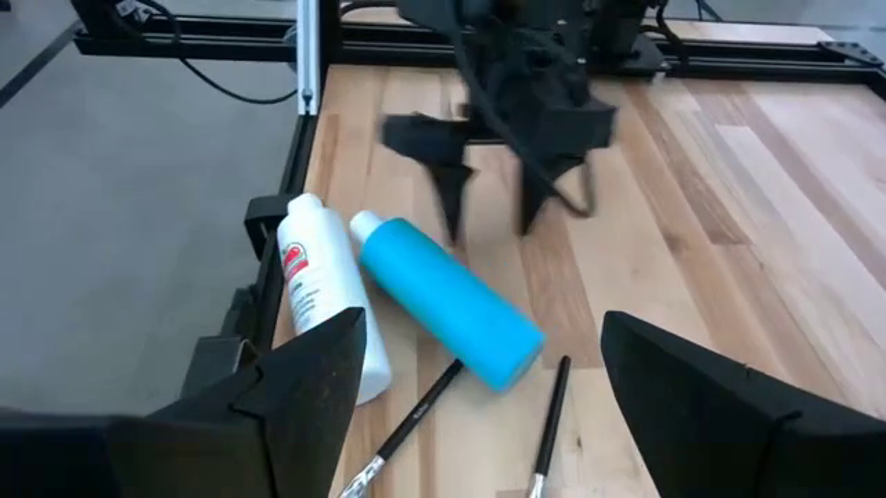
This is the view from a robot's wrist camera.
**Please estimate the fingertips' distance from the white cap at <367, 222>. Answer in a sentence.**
I'd put it at 23.2 cm.

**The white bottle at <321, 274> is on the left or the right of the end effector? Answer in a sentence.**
Pretty sure it's left.

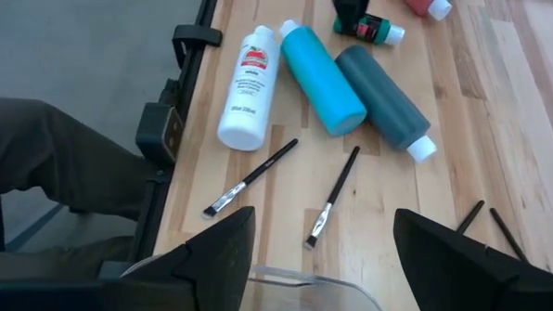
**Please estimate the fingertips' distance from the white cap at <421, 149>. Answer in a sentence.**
I'd put it at 26.5 cm.

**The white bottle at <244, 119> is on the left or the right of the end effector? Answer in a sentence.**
Pretty sure it's left.

